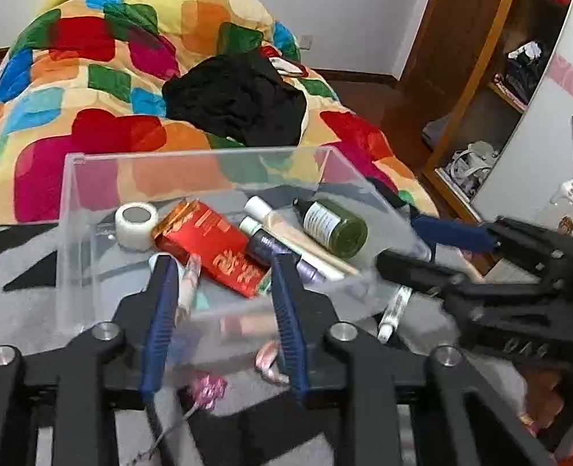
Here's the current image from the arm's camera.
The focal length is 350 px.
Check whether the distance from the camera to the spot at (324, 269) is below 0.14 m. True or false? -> False
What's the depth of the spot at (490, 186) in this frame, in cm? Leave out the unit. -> 134.7
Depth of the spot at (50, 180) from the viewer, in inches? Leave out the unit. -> 14.7
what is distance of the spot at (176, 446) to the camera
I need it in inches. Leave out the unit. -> 7.1
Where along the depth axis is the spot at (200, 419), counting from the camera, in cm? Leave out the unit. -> 20.0
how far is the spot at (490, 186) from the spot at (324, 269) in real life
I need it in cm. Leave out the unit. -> 137.0
